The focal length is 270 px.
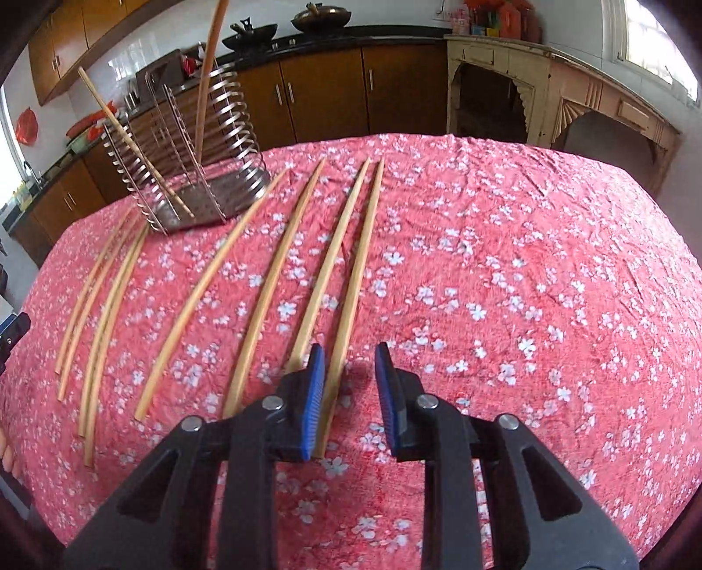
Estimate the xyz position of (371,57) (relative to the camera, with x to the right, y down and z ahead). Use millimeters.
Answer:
(95, -1017, 874)

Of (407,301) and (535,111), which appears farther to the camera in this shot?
(535,111)

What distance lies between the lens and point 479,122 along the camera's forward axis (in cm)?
77.9

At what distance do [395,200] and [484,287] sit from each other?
0.106 metres

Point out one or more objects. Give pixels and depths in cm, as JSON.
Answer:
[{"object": "pink floral cloth", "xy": [527, 263], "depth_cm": 16.1}]

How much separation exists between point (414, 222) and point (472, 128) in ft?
3.164

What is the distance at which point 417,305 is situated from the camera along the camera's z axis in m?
0.150

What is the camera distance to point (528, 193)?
8.41 inches

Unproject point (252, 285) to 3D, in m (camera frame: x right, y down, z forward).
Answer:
(-0.065, 0.000, 0.172)

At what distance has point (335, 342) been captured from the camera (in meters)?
0.140

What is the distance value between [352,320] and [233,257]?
4.29 inches

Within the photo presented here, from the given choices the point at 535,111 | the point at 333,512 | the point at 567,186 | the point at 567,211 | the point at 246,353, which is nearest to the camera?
the point at 333,512

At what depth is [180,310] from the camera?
0.165 m

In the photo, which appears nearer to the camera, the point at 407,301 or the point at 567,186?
the point at 407,301

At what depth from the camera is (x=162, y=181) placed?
0.193 meters

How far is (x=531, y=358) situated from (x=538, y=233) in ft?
0.377

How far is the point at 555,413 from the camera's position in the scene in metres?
0.099

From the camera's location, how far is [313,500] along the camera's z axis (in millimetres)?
92
